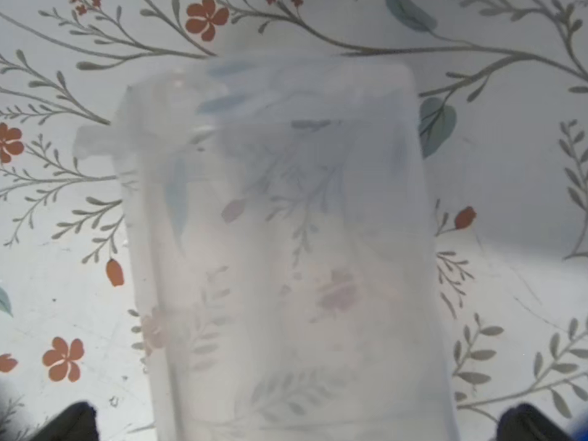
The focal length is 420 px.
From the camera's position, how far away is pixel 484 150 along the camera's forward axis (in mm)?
147

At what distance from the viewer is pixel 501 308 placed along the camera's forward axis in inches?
5.89

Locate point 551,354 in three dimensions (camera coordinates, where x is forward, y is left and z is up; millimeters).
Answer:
(149, -92, -44)

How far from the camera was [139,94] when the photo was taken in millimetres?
157

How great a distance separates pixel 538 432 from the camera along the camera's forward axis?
0.08m

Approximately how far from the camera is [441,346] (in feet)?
0.50

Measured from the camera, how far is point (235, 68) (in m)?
0.15

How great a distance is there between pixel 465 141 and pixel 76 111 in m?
0.15

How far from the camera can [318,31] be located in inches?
5.90

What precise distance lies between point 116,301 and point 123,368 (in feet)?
0.08

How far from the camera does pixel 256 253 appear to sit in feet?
0.49

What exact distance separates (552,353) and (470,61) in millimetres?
102

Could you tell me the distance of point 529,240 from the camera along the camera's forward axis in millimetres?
147

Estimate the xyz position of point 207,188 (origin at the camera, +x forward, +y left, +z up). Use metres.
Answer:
(0.151, 0.031, 0.011)

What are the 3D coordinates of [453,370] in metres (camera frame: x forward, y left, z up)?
(0.152, -0.058, -0.050)

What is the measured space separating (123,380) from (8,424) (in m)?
0.05

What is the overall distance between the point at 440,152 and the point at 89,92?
13.4 cm

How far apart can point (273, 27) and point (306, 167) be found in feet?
0.17
